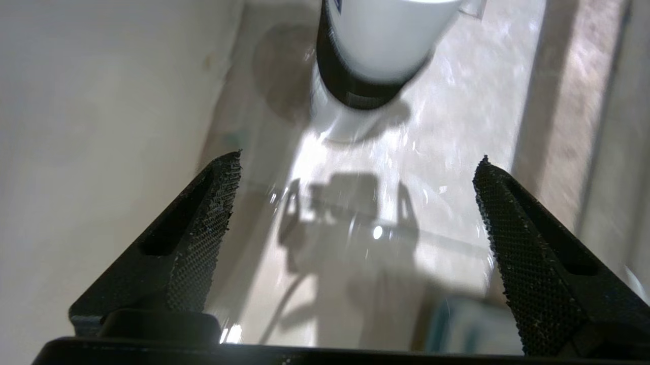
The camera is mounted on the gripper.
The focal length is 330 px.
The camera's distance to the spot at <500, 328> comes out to 29.1 cm.
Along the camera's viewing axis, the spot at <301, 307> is 31.9 cm out.
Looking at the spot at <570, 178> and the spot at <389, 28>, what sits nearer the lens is the spot at <389, 28>.
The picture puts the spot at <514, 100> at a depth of 35.6 cm.
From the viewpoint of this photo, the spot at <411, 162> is 34.1 cm away.
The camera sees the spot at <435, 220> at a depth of 33.7 cm.
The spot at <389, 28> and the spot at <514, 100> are 29.7 cm apart.
